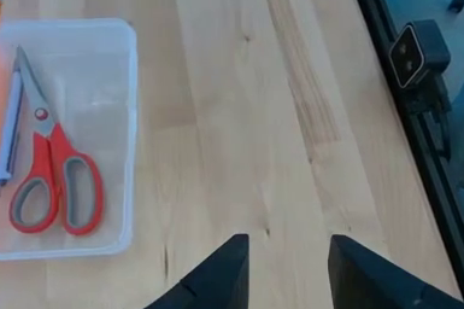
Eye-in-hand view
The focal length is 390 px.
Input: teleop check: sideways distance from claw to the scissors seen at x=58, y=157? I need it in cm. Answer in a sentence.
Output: To be in line with the scissors seen at x=58, y=157, the fingertips should slide 18.2 cm left.
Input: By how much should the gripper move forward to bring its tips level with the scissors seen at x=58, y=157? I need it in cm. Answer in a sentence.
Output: Looking down the gripper's axis, the fingertips are behind the scissors seen at x=58, y=157 by 23.3 cm.
